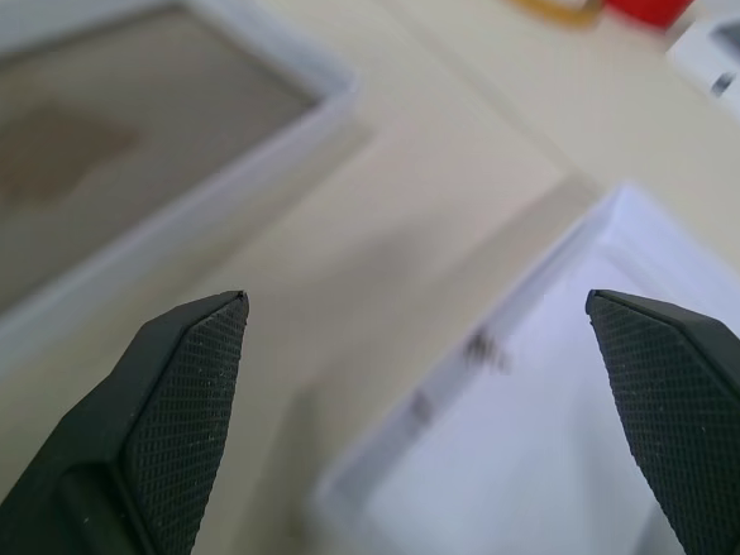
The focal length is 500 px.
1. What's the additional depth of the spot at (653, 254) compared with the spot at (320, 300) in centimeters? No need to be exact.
About 6 cm.
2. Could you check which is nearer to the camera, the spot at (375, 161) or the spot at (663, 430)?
The spot at (663, 430) is the nearer one.
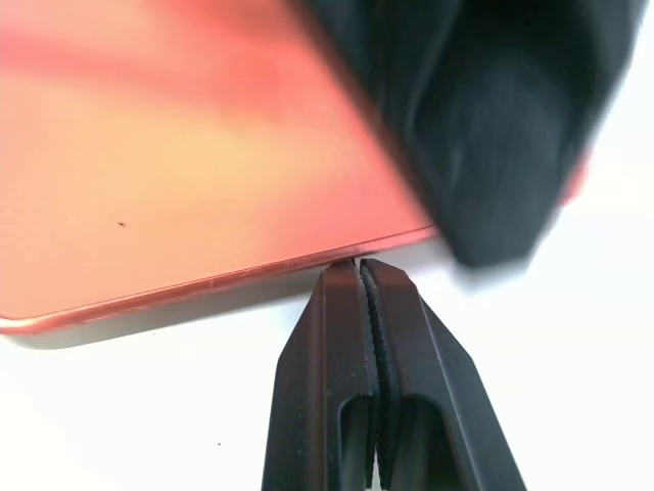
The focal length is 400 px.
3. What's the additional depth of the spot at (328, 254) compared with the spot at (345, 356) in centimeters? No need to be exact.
About 3 cm.
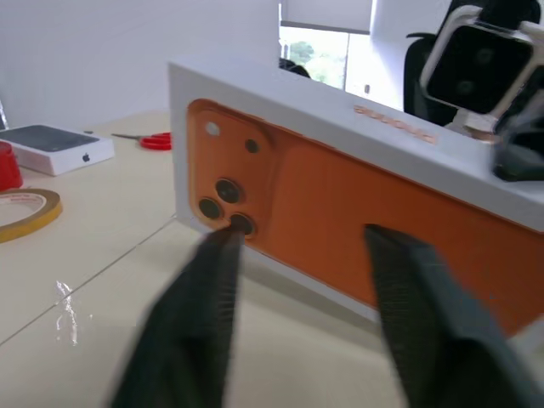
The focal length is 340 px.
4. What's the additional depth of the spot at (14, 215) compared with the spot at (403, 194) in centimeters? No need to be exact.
About 20 cm.
